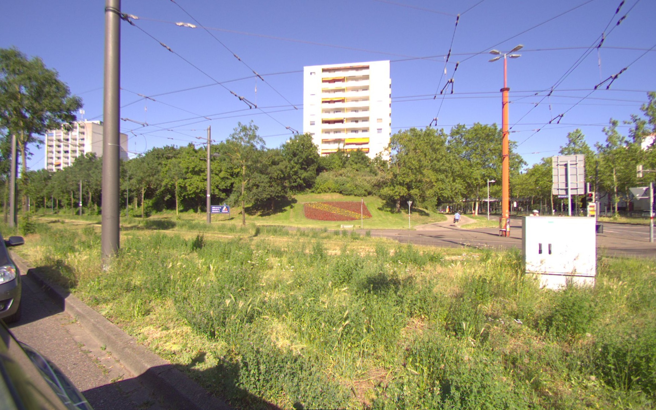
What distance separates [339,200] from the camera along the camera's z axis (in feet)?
171

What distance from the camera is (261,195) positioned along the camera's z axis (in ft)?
141

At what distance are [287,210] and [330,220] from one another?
8791mm

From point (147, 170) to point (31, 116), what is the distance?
22.5m

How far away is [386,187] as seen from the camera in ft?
175

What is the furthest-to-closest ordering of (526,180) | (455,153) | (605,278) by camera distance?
(526,180), (455,153), (605,278)

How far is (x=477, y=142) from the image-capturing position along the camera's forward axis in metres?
70.0

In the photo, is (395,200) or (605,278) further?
(395,200)

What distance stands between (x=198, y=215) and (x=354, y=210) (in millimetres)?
26304

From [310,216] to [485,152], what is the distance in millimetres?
45491

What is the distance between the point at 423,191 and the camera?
46447 mm

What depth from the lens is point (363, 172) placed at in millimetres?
59346

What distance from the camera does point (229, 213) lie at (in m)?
52.1

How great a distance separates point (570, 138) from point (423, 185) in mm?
28430

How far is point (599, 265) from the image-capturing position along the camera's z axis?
6199 millimetres

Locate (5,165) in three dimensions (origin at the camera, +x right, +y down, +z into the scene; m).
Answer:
(-21.99, -2.58, 23.64)

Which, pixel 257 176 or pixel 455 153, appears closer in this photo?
pixel 257 176

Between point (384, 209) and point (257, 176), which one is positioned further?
point (384, 209)

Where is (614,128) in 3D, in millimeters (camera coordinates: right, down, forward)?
(38159, -9612, 44640)

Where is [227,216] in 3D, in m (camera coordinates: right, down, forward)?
(-14.28, 1.80, 51.15)

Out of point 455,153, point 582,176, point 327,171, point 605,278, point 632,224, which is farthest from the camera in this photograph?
point 455,153

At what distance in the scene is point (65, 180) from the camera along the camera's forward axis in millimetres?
57587

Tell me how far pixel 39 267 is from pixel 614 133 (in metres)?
59.5
